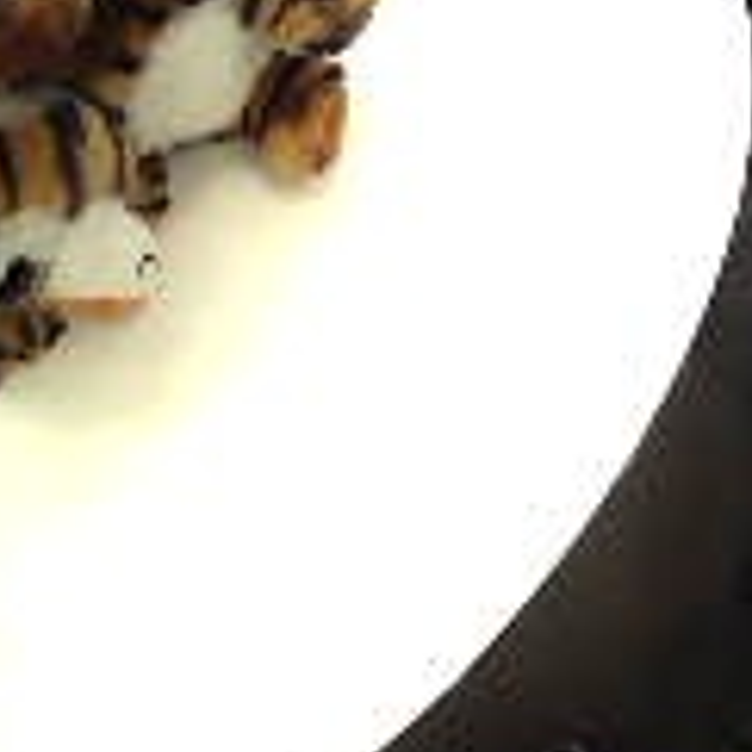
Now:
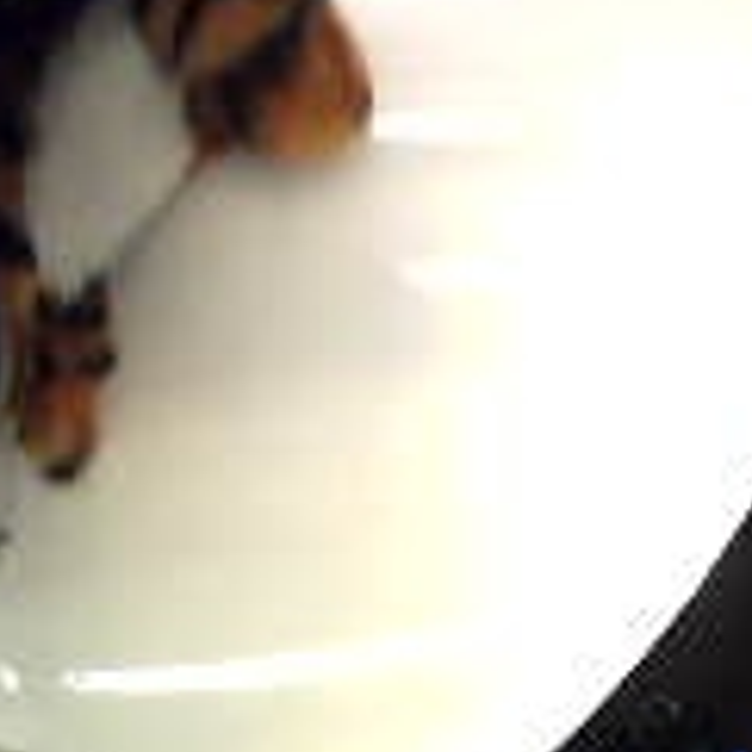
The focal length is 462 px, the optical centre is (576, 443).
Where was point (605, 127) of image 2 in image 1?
[457, 285]
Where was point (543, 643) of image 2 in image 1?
[391, 642]
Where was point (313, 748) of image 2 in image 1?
[226, 705]
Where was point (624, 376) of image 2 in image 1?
[454, 461]
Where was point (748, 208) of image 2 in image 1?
[565, 340]
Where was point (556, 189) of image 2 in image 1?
[415, 332]
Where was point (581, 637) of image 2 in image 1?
[418, 641]
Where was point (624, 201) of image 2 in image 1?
[464, 340]
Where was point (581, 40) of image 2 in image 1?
[448, 214]
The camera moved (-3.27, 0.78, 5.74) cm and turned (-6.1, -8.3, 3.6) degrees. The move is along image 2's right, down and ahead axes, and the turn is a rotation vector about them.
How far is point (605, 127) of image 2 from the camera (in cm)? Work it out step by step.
Same point in image 1: (457, 285)
Lens distortion: too large to triangulate
Depth by eye ≈ 10.6 cm
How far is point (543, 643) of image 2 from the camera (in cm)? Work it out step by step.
Same point in image 1: (391, 642)
Lens distortion: too large to triangulate
Depth by eye ≈ 11.7 cm
